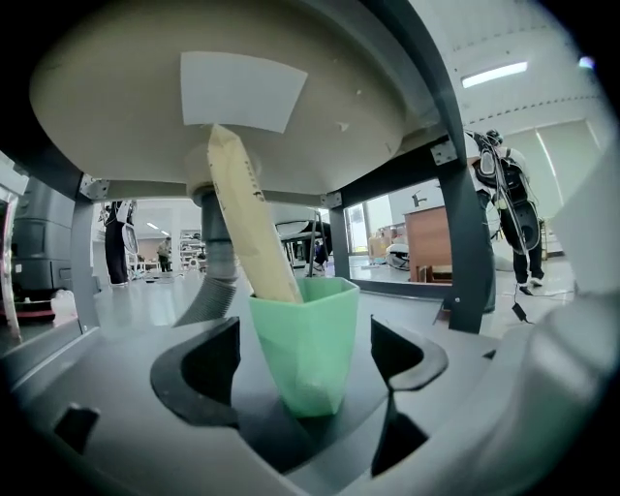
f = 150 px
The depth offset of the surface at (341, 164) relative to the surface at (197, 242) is -4334 mm.
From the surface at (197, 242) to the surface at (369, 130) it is 6009 mm.
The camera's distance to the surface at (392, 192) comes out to 313 mm.
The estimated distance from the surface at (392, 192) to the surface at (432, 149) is 132 mm.
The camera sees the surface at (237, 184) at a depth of 73 mm.
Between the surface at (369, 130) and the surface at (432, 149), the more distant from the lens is the surface at (432, 149).
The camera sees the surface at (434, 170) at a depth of 222 mm.
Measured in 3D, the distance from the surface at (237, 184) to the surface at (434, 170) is 350 mm.
